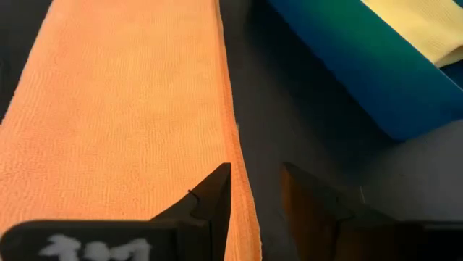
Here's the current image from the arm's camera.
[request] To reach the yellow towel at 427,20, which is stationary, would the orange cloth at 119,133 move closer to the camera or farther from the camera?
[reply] farther
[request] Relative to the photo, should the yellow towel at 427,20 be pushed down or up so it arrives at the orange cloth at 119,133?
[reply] down
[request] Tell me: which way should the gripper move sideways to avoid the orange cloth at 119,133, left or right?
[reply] right
